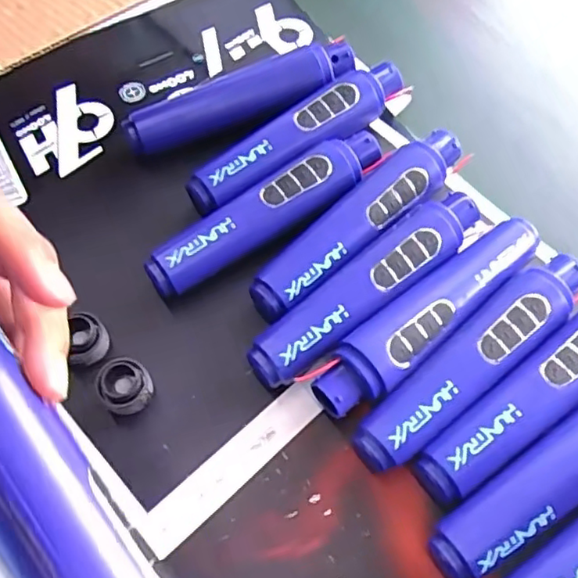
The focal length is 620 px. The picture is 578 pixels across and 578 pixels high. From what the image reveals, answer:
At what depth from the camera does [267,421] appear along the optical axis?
36.4cm

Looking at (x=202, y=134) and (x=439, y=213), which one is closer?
(x=439, y=213)

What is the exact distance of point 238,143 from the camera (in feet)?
1.36

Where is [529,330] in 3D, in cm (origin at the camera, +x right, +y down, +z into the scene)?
(13.8, 2.4, 35.2)

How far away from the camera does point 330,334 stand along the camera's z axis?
13.99 inches

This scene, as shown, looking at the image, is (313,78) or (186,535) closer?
(186,535)

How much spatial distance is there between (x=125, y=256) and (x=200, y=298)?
94 mm

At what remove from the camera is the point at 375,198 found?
392mm

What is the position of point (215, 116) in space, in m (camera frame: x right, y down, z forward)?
(-0.053, -0.123, 0.441)

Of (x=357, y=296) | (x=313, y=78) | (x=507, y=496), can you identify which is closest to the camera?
(x=507, y=496)

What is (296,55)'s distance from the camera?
1.463 feet

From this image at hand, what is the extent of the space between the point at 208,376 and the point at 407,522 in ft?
0.47

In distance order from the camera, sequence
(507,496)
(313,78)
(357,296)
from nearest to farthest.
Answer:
(507,496) → (357,296) → (313,78)

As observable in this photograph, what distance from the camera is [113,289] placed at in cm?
45.5

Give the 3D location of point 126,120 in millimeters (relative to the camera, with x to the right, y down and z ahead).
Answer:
(-114, -117, 431)

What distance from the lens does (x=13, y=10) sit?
412 millimetres

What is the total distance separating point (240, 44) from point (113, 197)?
16.8cm

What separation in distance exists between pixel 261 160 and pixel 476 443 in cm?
22.3

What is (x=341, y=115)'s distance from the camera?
428 mm

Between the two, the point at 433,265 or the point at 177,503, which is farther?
the point at 433,265

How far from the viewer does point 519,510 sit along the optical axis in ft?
1.02

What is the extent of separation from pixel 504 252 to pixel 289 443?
17.4 cm

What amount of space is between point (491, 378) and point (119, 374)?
0.695 feet
